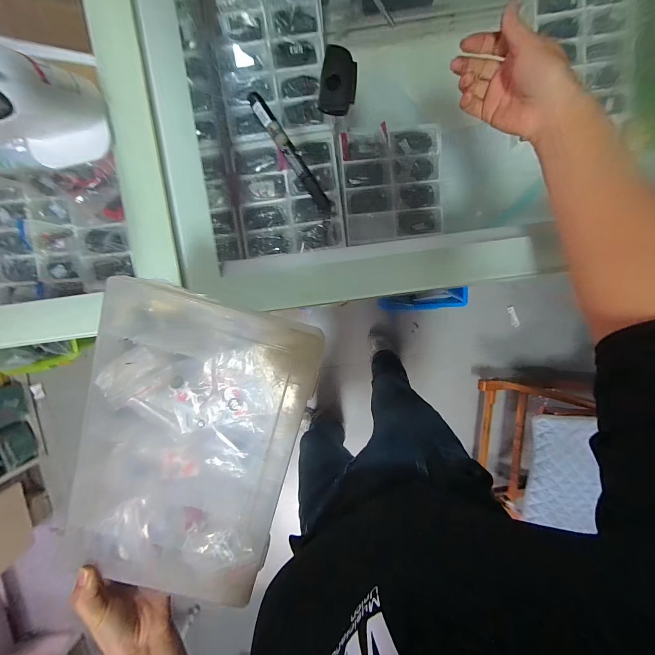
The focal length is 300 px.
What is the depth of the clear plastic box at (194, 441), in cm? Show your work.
Opposite edges: (219, 303), (149, 589)
Real span parallel to the image plane ≈ 25.3 cm
Apparent span = √((219 - 149)² + (589 - 303)²) = 294 px
Distance = focal length × real span / apparent span = 300 × 25.3 / 294 = 25.8 cm
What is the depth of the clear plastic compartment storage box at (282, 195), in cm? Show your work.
Opposite edges: (264, 134), (281, 254)
Real span parallel to the image plane ≈ 20.4 cm
Apparent span = √((281 - 264)² + (254 - 134)²) = 121 px
Distance = focal length × real span / apparent span = 300 × 20.4 / 121 = 50.6 cm
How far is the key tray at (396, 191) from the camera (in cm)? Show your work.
Opposite edges: (385, 122), (385, 241)
Real span parallel to the image plane ≈ 21.2 cm
Apparent span = 241 - 122 = 119 px
Distance = focal length × real span / apparent span = 300 × 21.2 / 119 = 53.4 cm
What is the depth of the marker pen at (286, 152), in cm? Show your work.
Opposite edges: (249, 92), (330, 213)
Real span parallel to the image plane ≈ 16.2 cm
Apparent span = √((330 - 249)² + (213 - 92)²) = 146 px
Distance = focal length × real span / apparent span = 300 × 16.2 / 146 = 33.3 cm
